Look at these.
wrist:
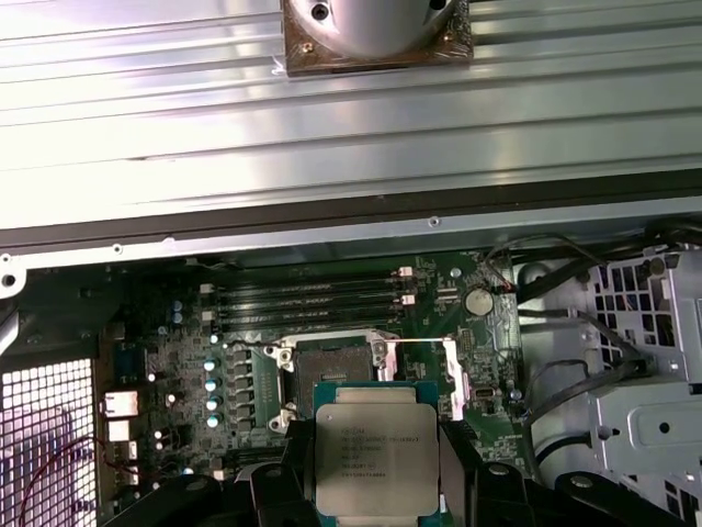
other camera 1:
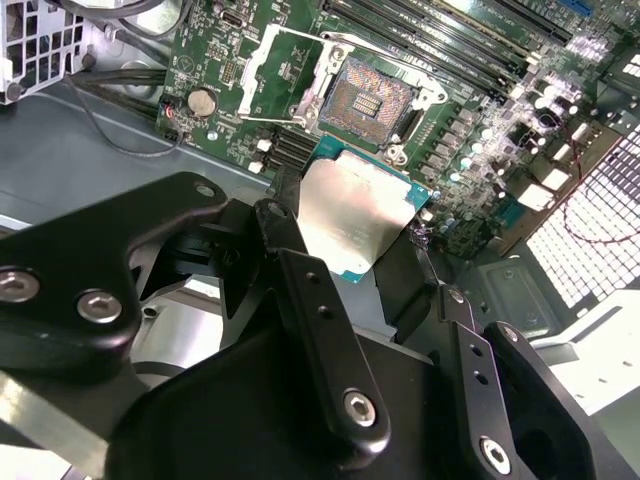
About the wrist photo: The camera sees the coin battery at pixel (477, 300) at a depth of 32.5 cm.
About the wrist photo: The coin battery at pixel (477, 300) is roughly 2.2 cm across.
